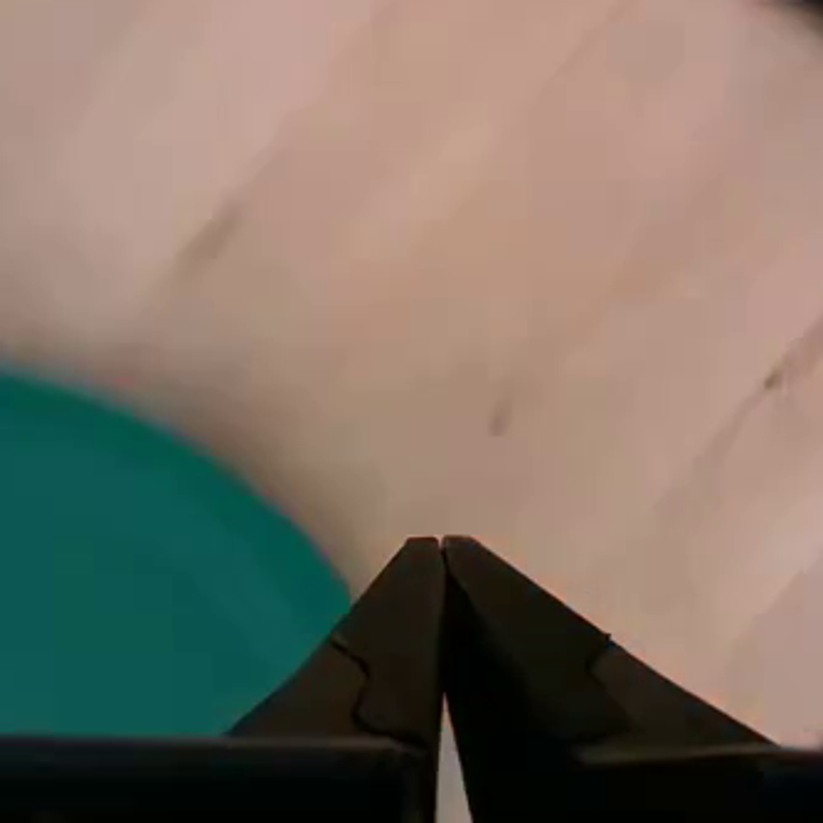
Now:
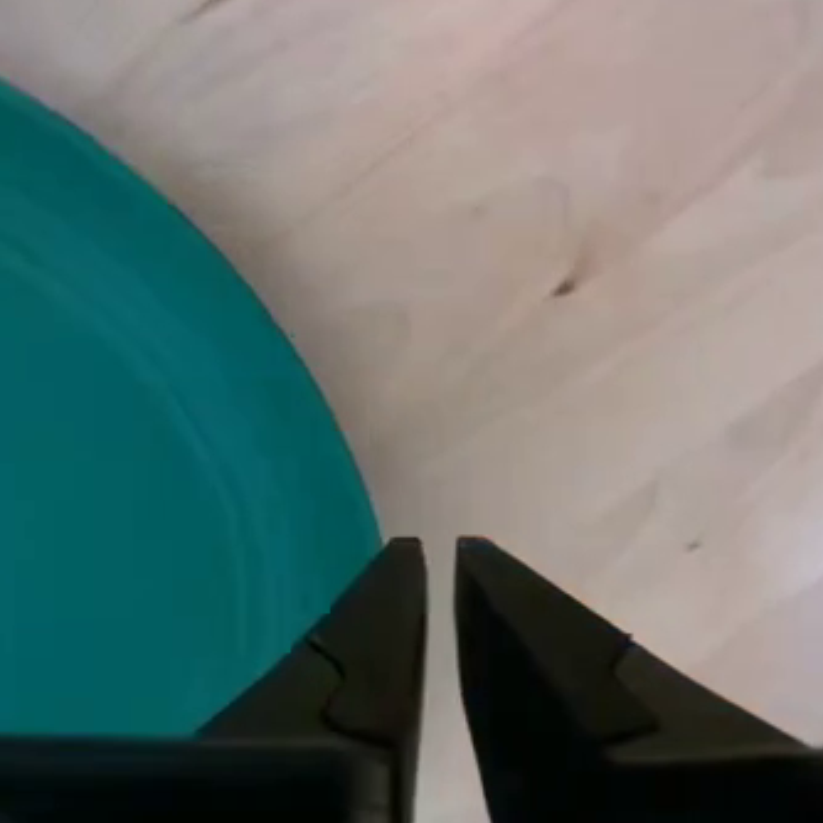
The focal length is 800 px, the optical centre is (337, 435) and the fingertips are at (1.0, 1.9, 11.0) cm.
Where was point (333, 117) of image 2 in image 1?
[295, 326]
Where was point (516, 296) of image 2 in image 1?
[461, 436]
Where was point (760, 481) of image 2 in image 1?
[698, 534]
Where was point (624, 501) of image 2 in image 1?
[595, 566]
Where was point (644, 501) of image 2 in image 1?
[609, 568]
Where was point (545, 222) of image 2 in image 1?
[471, 376]
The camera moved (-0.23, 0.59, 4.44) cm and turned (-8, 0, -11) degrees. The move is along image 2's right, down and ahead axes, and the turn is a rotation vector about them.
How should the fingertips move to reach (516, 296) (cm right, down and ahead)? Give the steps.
In image 1: (461, 436)
Lens distortion: small
With the camera's turn undone = (461, 436) rotated by (8, 0, 11) degrees = (470, 348)
Parallax in y = 348 - 296 = 52 px
Pixels from centre = 348 - 435 = -87 px
Depth = (focal length × move down - pixels from centre × move ahead) / parallax = (800 × 0.59 - (-87) × 4.44) / 52 = (472 - (-386.28)) / 52 = 858.28 / 52 = 16.5 cm
Right of the camera = (x - centre x) × depth / focal length = (516 - 337) × 16.5 / 800 = 3.7 cm
Down from the camera = (y - centre y) × depth / focal length = (296 - 435) × 16.5 / 800 = -2.9 cm
Offset = (right, down, depth) - fingertips = (3.7, -2.9, 16.5) - (1.0, 1.9, 11.0) = (2.7, -4.8, 5.5) cm
Between the fingers? no
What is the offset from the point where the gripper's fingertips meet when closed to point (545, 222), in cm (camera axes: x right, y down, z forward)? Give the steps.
In image 1: (471, 376)
Lens distortion: small
With the camera's turn undone = (471, 376) rotated by (8, 0, 11) degrees = (493, 290)
Parallax in y = 290 - 222 = 68 px
Pixels from centre = 290 - 435 = -145 px
Depth = (focal length × move down - pixels from centre × move ahead) / parallax = (800 × 0.59 - (-145) × 4.44) / 68 = (472 - (-643.8)) / 68 = 1115.8 / 68 = 16.4 cm
Right of the camera = (x - centre x) × depth / focal length = (545 - 337) × 16.4 / 800 = 4.3 cm
Down from the camera = (y - centre y) × depth / focal length = (222 - 435) × 16.4 / 800 = -4.4 cm
Offset = (right, down, depth) - fingertips = (4.3, -4.4, 16.4) - (1.0, 1.9, 11.0) = (3.3, -6.3, 5.4) cm
Between the fingers? no
